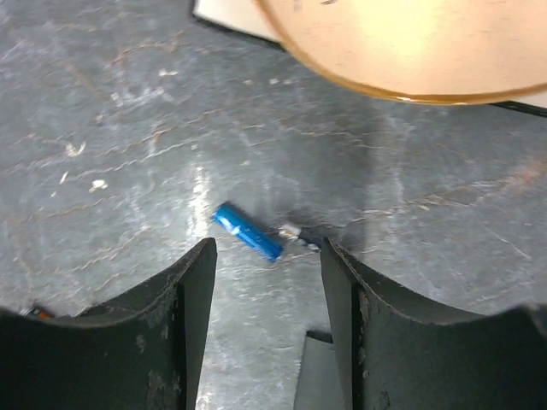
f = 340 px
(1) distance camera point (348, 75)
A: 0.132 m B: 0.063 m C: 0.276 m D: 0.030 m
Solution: A
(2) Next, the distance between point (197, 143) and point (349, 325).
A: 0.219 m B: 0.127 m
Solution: B
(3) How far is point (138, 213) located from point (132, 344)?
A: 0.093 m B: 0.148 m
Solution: B
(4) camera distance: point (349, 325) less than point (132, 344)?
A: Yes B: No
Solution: B
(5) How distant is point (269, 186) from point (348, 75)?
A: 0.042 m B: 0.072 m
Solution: B
